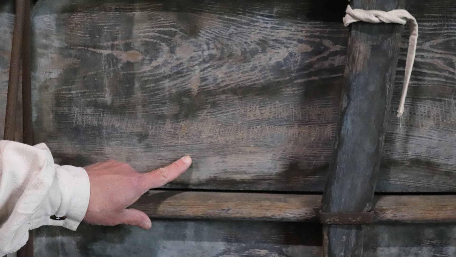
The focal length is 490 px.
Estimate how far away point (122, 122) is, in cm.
90.8
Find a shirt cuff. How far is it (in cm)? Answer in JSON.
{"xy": [65, 199], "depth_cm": 76.1}
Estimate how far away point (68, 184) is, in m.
0.765
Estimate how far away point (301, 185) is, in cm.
93.0
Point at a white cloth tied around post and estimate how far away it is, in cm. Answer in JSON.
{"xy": [390, 19], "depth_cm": 74.0}
